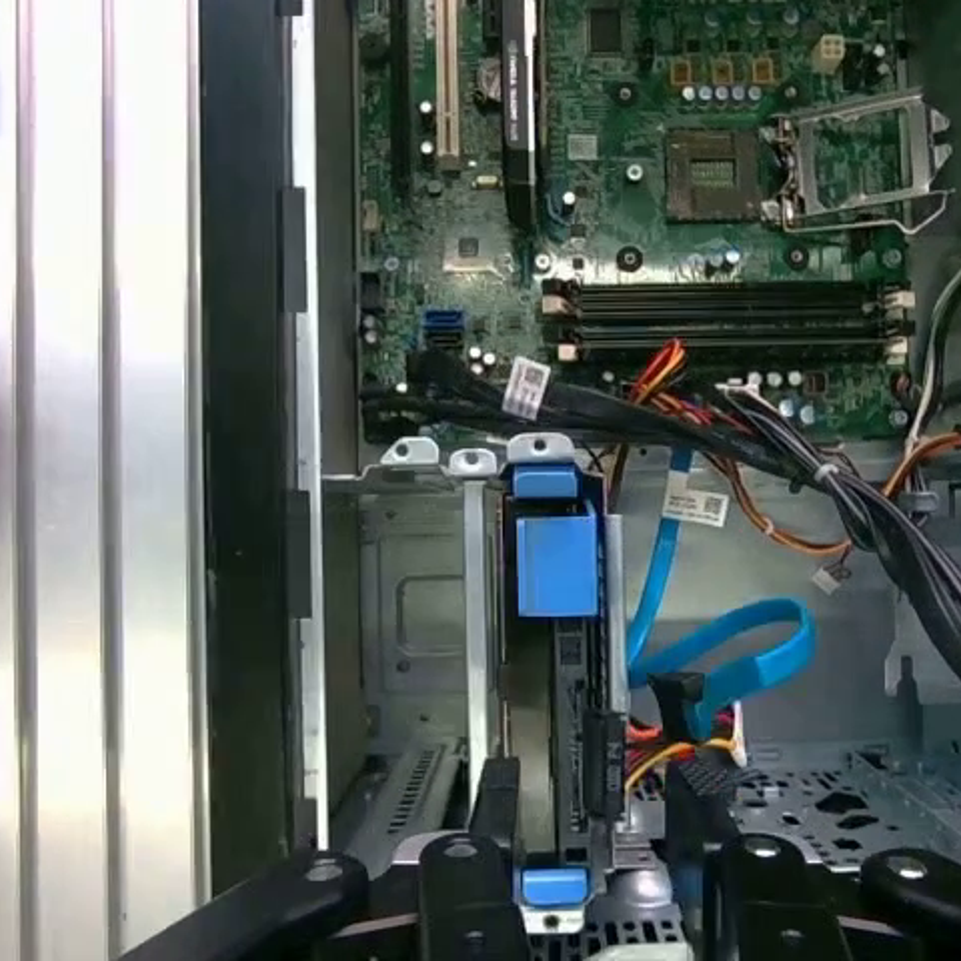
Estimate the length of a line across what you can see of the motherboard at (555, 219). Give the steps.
True size ≈ 23.4 cm
Edge pixels: (361, 219), (897, 219)
Apparent size = 897 - 361 = 536 px
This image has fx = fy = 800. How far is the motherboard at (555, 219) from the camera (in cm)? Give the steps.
Distance = focal length · true size / apparent size = 800 · 23.4 / 536 = 34.9 cm
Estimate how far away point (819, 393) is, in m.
0.347
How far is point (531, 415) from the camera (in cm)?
28.2
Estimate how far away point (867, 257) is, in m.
0.354
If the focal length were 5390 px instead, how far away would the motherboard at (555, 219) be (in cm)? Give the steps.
Distance = focal length · true size / apparent size = 5390 · 23.4 / 536 = 235.3 cm
